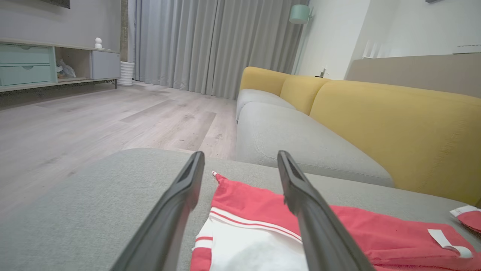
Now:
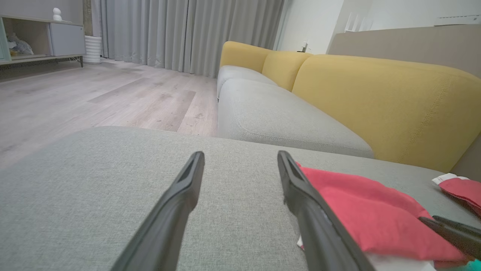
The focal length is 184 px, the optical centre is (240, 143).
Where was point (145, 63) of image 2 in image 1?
[172, 86]
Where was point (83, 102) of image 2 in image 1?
[116, 121]
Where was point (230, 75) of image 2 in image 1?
[250, 98]
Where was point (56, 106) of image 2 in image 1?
[92, 124]
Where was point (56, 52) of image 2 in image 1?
[95, 75]
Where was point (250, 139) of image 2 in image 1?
[267, 162]
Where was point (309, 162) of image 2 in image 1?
[322, 187]
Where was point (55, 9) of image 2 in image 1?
[97, 39]
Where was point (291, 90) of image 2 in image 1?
[308, 114]
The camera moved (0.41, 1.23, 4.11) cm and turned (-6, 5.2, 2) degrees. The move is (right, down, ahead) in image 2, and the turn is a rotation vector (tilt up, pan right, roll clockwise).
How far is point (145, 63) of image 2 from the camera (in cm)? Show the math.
In image 1: (172, 86)
Lens distortion: small
With the camera's turn undone = (172, 86) rotated by (6, -5.2, -2) degrees = (147, 64)
Parallax in x = 147 - 145 = 2 px, too small to triangulate
Depth by eye ≈ 321.5 cm
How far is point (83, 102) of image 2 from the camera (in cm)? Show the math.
In image 1: (116, 121)
Lens distortion: small
With the camera's turn undone = (116, 121) rotated by (6, -5.2, -2) degrees = (86, 104)
Parallax in x = 86 - 83 = 3 px, too small to triangulate
Depth by eye ≈ 130.2 cm
